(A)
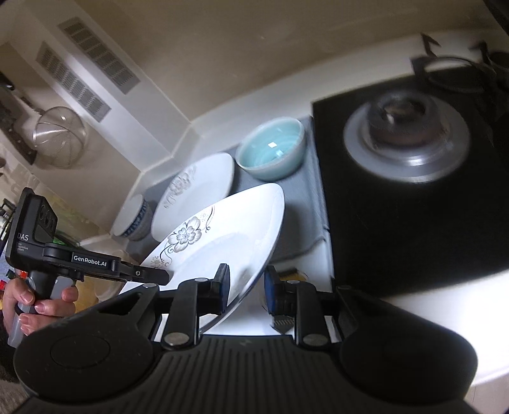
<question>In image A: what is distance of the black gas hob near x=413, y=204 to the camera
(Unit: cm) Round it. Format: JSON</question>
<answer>{"estimate_cm": 23}</answer>
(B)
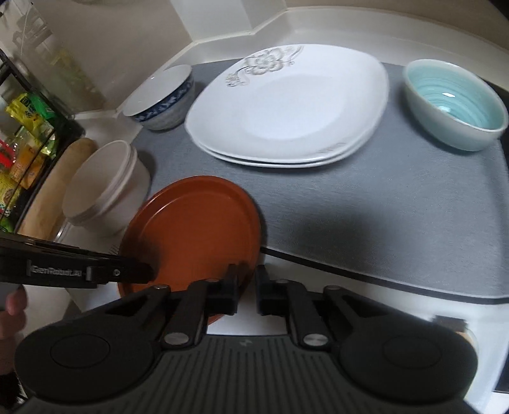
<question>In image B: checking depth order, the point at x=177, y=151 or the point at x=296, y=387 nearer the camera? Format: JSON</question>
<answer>{"estimate": "point at x=296, y=387"}</answer>
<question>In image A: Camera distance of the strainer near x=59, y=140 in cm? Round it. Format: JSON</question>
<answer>{"estimate_cm": 42}</answer>
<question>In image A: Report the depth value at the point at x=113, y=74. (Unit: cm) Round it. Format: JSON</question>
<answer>{"estimate_cm": 46}</answer>
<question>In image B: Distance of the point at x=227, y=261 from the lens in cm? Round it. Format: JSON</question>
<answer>{"estimate_cm": 17}</answer>
